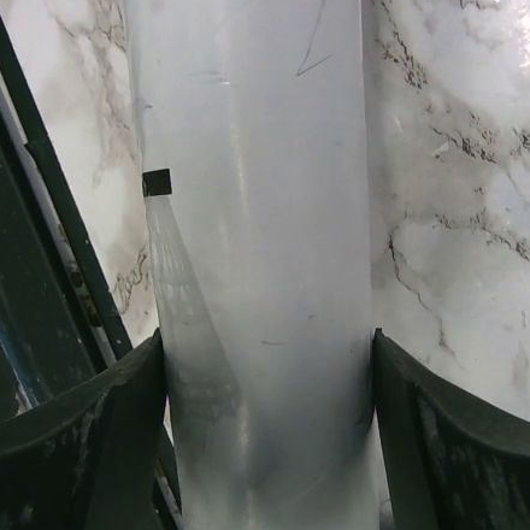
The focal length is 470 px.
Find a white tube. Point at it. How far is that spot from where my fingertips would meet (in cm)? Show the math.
Where the fingertips would meet: pixel (271, 347), depth ≈ 14.9 cm
White tube: pixel (248, 77), depth ≈ 10.5 cm
Ahead = object depth - fingertip depth = 10.5 - 14.9 = -4.4 cm
Right of the fingertips ≈ -0.3 cm
Down from the fingertips ≈ -6.6 cm
Distance = √(ahead² + right² + down²) = √((-4.4)² + (-0.3)² + (-6.6)²) = 7.9 cm
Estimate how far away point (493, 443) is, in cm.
6.5
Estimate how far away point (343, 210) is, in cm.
11.9
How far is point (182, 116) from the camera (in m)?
0.109
